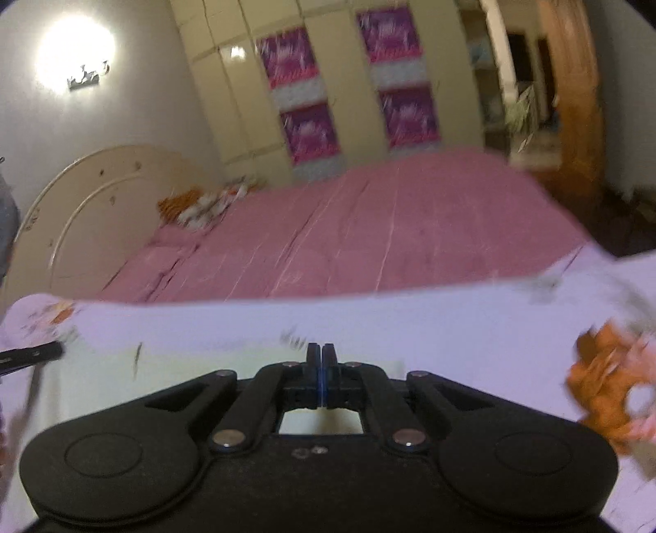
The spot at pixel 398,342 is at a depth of 0.8 feet.
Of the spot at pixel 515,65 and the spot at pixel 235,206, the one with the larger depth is the spot at pixel 515,65.
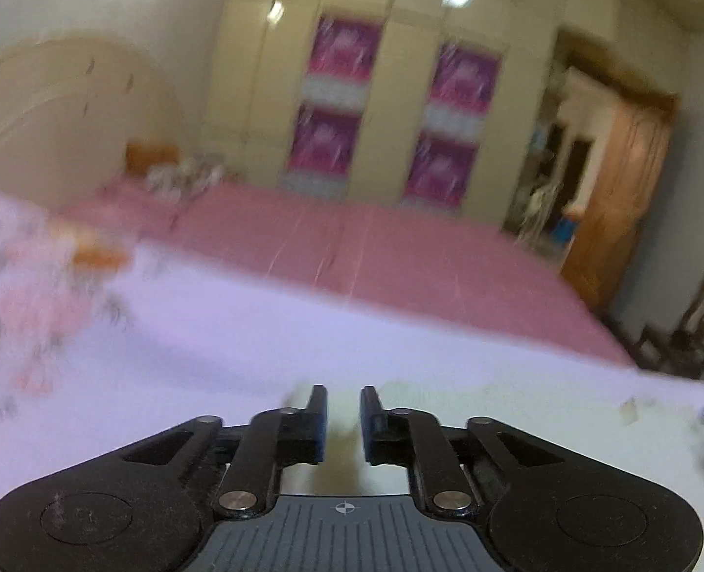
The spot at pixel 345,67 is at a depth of 6.4 feet.
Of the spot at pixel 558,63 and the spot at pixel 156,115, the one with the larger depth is the spot at pixel 558,63.
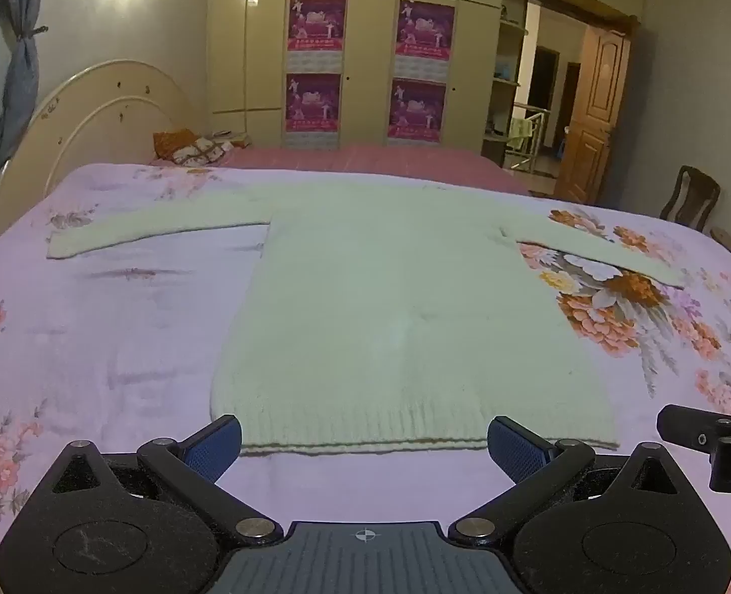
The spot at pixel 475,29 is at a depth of 7.1 feet.
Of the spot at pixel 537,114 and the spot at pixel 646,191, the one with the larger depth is the spot at pixel 537,114.
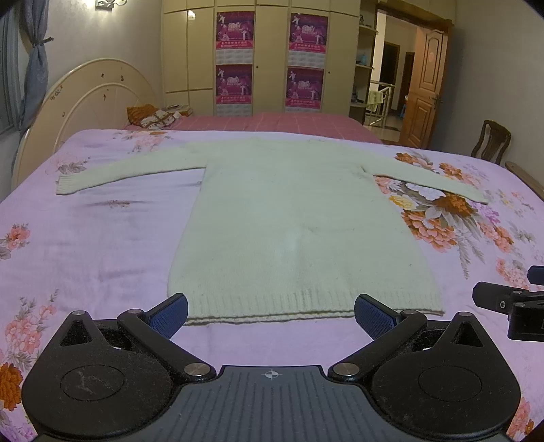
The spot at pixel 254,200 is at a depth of 1.4 feet.
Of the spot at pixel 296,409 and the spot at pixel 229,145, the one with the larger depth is the spot at pixel 229,145.
